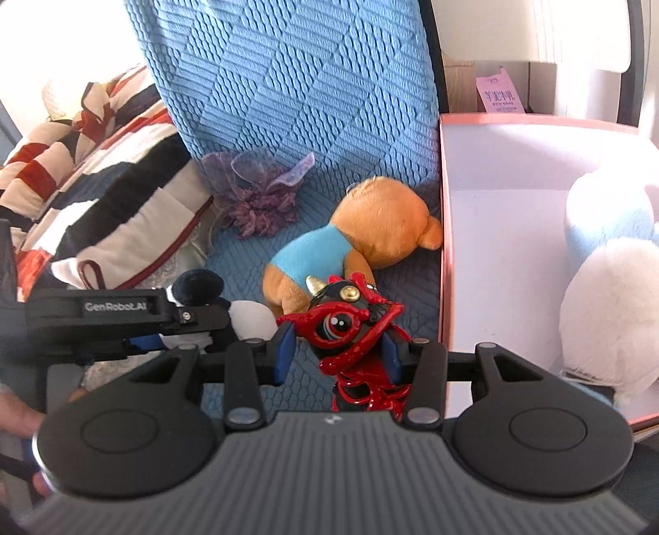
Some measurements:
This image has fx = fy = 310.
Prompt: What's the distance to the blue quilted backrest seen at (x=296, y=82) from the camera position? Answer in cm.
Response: 31.0 centimetres, roughly.

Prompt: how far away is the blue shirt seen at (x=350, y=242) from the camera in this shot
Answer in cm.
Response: It's about 31.3 centimetres away.

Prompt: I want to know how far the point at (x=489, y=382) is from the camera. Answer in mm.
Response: Somewhere near 67 millimetres.

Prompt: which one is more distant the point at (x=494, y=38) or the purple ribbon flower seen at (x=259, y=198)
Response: The purple ribbon flower seen at (x=259, y=198) is the farther one.

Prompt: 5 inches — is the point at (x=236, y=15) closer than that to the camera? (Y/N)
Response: N

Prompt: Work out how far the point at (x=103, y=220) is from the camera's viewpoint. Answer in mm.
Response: The point at (x=103, y=220) sits about 348 millimetres away.

